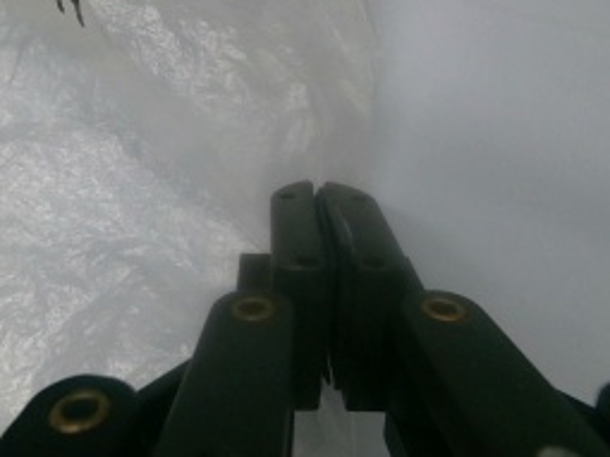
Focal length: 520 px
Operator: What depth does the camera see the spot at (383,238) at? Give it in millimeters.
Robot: 88
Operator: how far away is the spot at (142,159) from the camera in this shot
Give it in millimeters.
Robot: 123
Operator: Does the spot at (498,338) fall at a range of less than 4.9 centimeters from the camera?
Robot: No
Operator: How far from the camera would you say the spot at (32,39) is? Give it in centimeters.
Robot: 13.5
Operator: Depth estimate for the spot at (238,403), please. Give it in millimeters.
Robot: 57
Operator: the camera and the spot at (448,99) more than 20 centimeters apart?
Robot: No
